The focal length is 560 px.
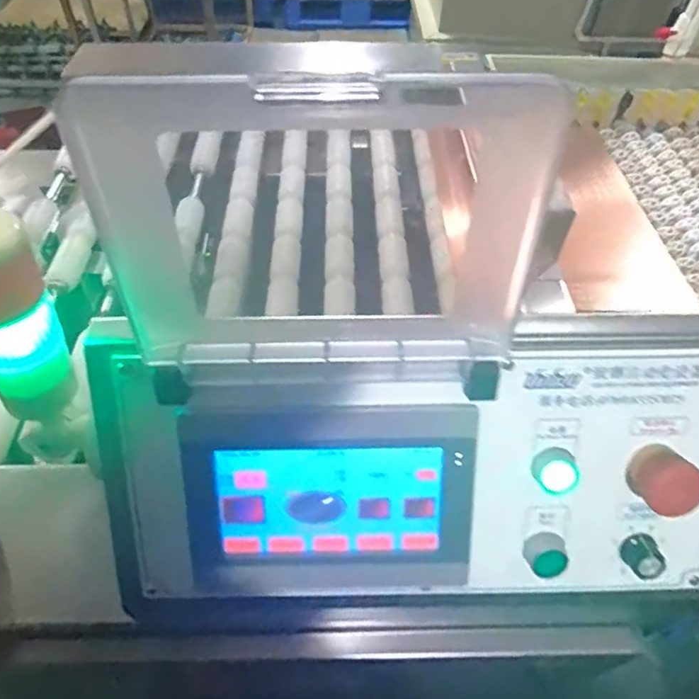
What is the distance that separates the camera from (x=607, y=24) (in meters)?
1.911

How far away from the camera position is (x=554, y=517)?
0.424 metres

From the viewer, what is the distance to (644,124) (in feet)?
3.402

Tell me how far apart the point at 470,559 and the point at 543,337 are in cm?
17.3

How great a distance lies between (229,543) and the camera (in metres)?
0.424

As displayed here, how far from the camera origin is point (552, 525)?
42.6 centimetres

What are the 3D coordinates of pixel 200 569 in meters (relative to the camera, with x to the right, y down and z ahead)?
(-0.109, 0.157, 0.435)

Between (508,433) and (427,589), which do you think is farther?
(427,589)

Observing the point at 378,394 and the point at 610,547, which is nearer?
the point at 378,394

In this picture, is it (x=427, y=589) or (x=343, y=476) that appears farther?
(x=427, y=589)

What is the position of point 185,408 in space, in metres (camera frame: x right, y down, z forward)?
(-0.106, 0.036, 0.371)

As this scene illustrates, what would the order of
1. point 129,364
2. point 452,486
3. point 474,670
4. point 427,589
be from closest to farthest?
1. point 129,364
2. point 452,486
3. point 427,589
4. point 474,670

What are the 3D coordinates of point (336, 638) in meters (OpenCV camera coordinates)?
(-0.011, 0.244, 0.521)

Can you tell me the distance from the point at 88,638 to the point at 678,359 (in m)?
0.513

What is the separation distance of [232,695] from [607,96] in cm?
141.6

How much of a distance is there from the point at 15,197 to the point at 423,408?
1198 millimetres

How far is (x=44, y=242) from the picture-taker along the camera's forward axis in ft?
2.709

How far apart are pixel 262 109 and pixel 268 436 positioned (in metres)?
0.224

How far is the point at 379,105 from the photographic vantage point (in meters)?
0.227

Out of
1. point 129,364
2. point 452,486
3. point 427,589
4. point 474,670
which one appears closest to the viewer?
point 129,364

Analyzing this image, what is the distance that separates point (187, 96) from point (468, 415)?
10.39 inches

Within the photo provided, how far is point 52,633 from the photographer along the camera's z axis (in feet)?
1.642

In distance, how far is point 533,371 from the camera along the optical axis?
37.5 cm
